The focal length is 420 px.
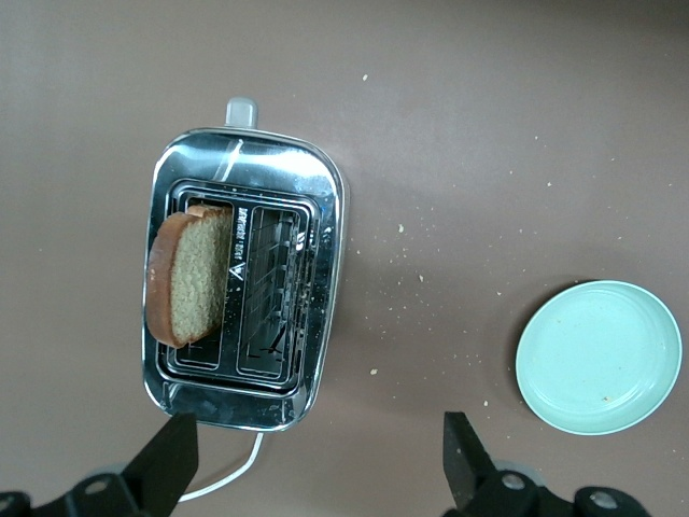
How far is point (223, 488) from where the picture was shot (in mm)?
567

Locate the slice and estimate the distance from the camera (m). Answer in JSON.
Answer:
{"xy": [192, 275], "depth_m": 0.308}

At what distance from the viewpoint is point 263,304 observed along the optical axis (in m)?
0.35

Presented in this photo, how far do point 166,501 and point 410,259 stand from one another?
0.41 m

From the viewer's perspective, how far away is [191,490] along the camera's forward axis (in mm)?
567

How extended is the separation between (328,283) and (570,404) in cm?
39.5

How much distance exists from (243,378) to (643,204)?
489 millimetres

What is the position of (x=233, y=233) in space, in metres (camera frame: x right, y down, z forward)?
(-0.089, -0.023, 0.321)

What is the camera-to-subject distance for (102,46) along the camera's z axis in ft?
1.55

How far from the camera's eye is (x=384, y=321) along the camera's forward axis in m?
0.52

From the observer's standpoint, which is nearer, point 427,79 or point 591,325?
point 427,79

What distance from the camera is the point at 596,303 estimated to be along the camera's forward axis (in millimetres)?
504

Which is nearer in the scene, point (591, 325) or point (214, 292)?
point (214, 292)

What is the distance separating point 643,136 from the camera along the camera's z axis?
0.48 meters

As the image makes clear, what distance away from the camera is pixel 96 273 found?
518 millimetres

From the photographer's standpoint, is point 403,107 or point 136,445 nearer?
point 403,107

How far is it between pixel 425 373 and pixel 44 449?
1.725 feet

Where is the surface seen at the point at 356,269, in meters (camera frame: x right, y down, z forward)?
(0.011, 0.008, 0.511)
